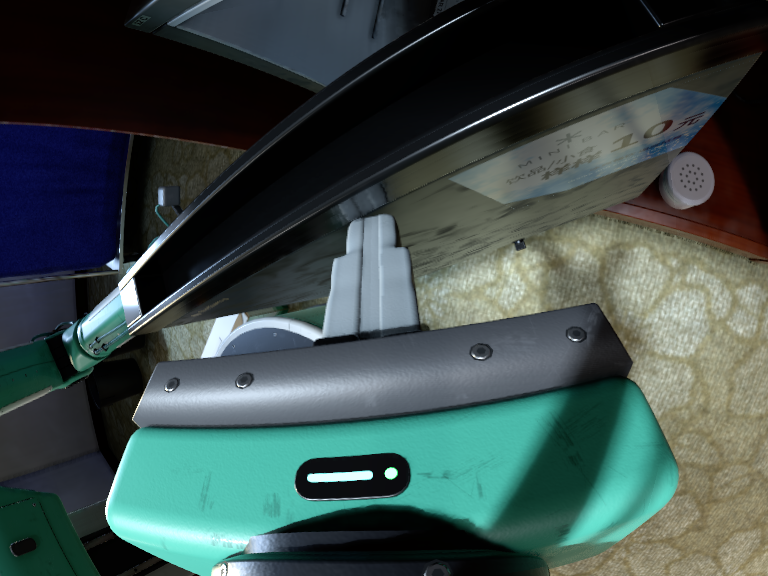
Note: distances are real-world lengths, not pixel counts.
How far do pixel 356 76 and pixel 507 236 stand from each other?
34.7 cm

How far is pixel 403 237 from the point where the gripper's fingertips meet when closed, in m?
0.07

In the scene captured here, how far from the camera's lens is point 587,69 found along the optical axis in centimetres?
7.9

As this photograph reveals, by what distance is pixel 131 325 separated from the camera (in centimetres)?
24.0

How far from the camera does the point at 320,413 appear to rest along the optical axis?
2.63 inches

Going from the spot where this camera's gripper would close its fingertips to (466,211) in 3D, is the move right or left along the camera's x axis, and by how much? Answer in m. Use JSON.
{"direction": "right", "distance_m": 0.052}

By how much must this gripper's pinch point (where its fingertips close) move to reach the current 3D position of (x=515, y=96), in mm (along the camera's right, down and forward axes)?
(40, -30, -73)

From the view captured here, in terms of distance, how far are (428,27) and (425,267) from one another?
394mm

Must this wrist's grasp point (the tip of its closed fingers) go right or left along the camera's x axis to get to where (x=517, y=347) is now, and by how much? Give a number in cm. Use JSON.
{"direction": "right", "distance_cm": 3.0}

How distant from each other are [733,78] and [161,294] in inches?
13.88

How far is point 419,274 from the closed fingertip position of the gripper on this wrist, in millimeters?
414

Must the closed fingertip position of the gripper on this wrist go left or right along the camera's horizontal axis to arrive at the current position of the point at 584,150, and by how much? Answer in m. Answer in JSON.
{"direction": "right", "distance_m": 0.096}

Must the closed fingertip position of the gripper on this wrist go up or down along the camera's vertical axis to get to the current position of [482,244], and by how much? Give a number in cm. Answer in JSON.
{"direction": "up", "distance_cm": 2.8}

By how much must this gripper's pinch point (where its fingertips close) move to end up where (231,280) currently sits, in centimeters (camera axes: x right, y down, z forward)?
(-7.7, 1.9, 2.3)

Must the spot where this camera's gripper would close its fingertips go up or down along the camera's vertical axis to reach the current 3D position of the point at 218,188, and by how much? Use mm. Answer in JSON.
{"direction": "up", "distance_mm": 24}

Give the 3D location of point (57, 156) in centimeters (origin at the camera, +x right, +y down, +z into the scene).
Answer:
(-123.3, -49.7, 97.5)

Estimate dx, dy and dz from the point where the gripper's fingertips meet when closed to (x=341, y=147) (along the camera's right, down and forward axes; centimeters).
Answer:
(-1.5, -3.7, -1.1)

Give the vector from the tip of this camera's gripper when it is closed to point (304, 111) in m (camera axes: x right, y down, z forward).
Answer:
(-0.027, -0.044, -0.034)

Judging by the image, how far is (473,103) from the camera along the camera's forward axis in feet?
0.40

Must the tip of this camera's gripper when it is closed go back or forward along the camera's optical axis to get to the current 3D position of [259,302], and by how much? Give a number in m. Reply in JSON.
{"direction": "forward", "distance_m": 0.147}
